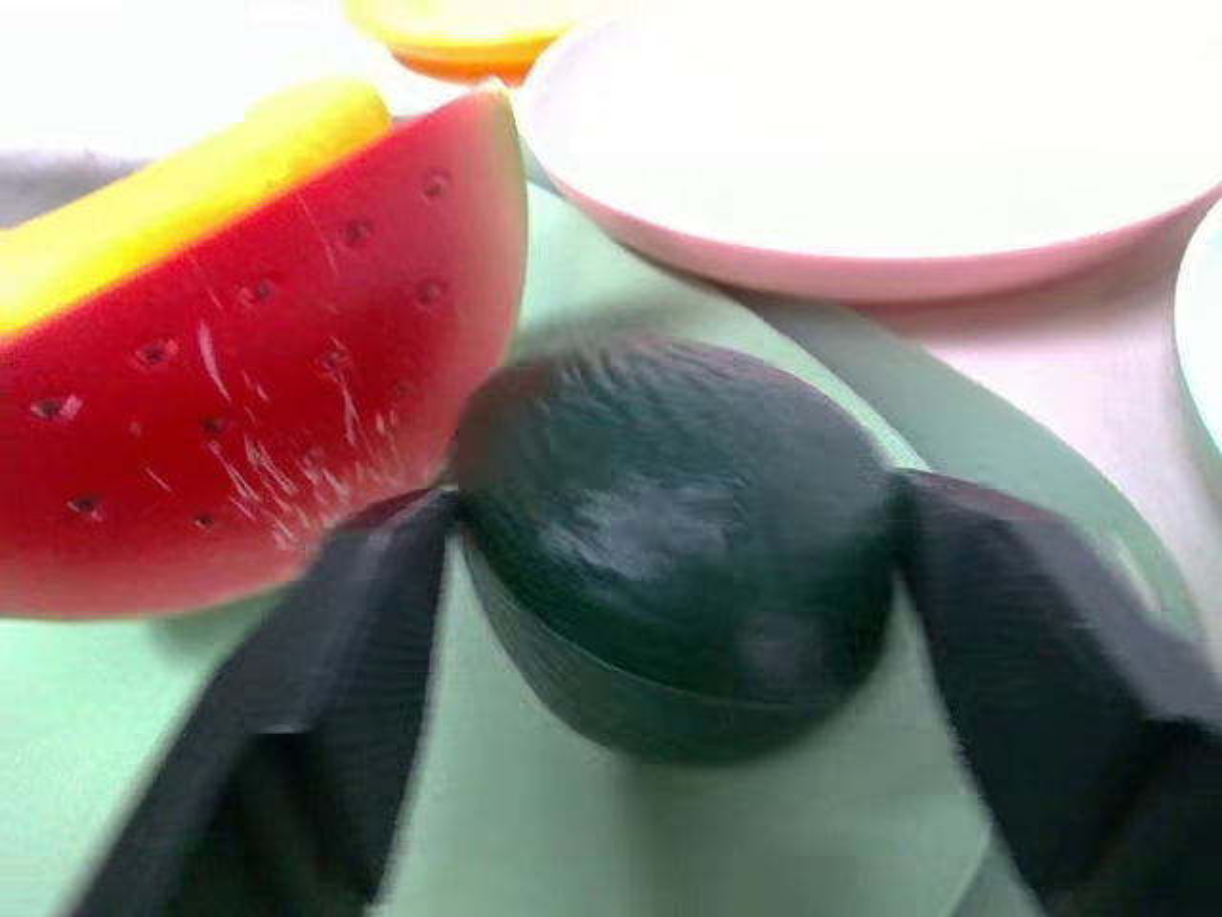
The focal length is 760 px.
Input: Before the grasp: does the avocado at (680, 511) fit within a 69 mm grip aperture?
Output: yes
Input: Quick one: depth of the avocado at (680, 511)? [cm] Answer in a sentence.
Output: Looking through the camera, the avocado at (680, 511) is about 8.3 cm away.
